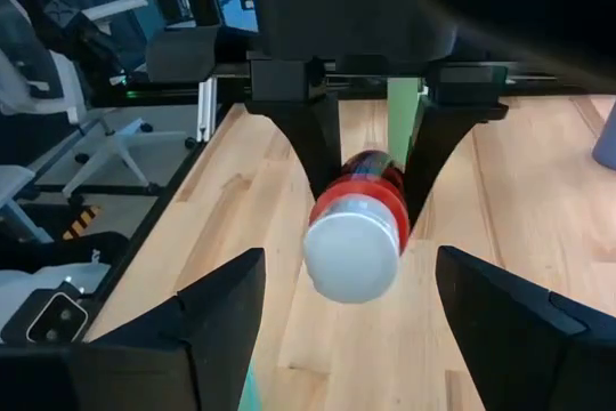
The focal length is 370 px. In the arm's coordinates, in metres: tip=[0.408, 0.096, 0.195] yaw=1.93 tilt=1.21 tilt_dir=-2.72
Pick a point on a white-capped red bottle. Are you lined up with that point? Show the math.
White-capped red bottle: at (355, 240)
Where the gripper would land, going straight down: (360, 264)
Offset right in the picture ≈ 0.000 m
Offset up in the picture ≈ -0.003 m
Picture right, in the arm's axes = (cos(yaw), sin(yaw)) = (cos(1.93), sin(1.93)) = (-0.352, 0.936)
Picture up, in the arm's axes = (-sin(yaw), cos(yaw)) = (-0.936, -0.352)
Move = offset right × picture right + offset up × picture up = 0.000 × (-0.352, 0.936) + (-0.003) × (-0.936, -0.352) = (0.003, 0.001) m
New position = tip + move = (0.408, 0.096) + (0.003, 0.001) = (0.411, 0.097) m
Distance to move = √(0.003² + 0.001²) = 0.003 m
Lined up (within 0.02 m)? 0.003 < 0.02, so yes
